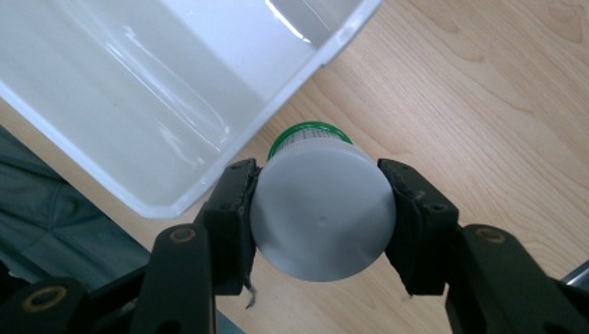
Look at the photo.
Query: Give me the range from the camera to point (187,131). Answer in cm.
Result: It's about 27.9 centimetres away.
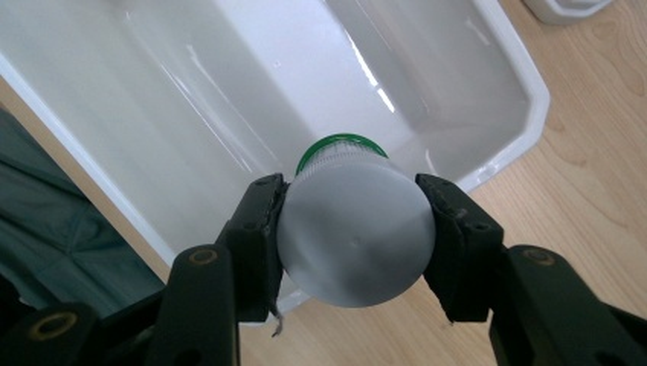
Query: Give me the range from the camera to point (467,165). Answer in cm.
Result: It's about 14.9 centimetres away.
